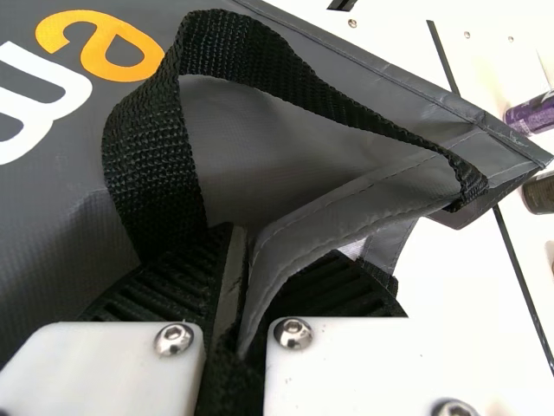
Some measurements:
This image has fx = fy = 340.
### If you stretched a string from point (467, 309) straight to point (534, 264), how long would it be? Measure in centimeters.
17.6

### Give me the depth of point (483, 14). Measure in centimeters.
60.7

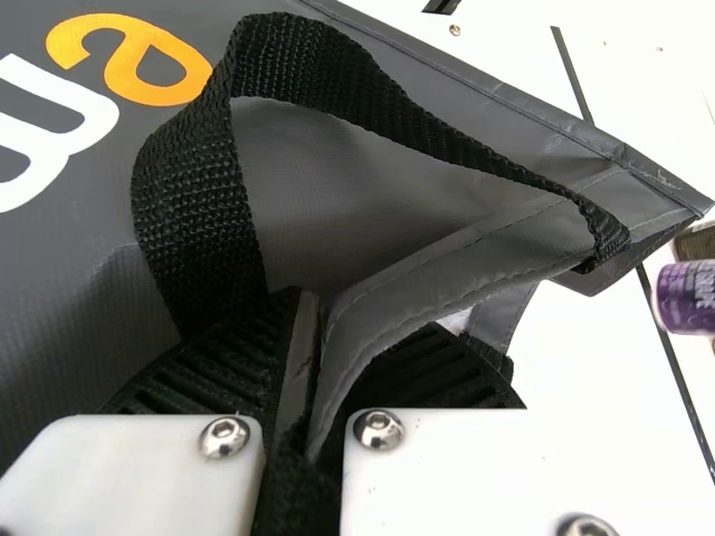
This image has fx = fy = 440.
### If you stretched a string from point (598, 418) straight to point (597, 360), how long would it be? Measure in centimeters.
5.5

### Give me the depth of point (599, 38). Measure in centimeters.
56.7

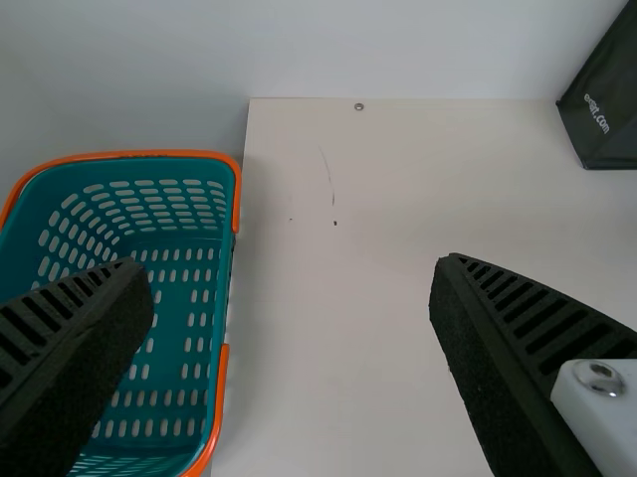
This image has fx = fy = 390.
### If you stretched a string from point (364, 353) straight to the teal basket at (189, 307), how long would it be? Measure in centimeters.
30.0

### Give me the depth of point (438, 379). Measure in centimeters.
41.4

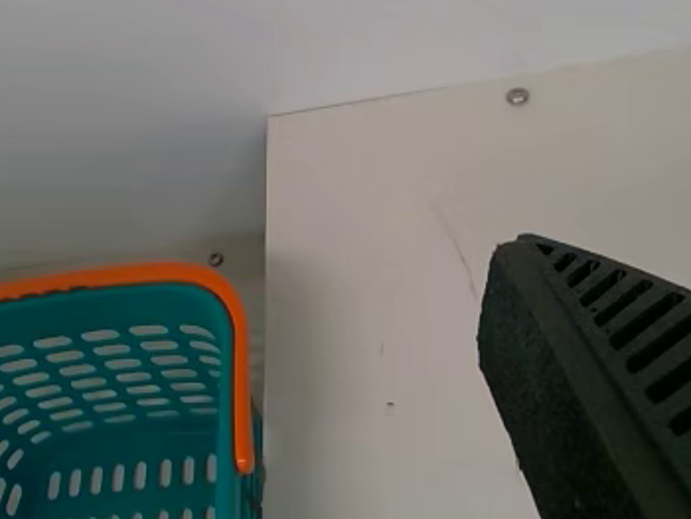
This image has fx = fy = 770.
### If you stretched a string from point (156, 508) straight to point (127, 225), how long would it be? Measure in centimeters.
24.0

### Give me the depth of point (145, 16). Measure in centimeters.
47.5

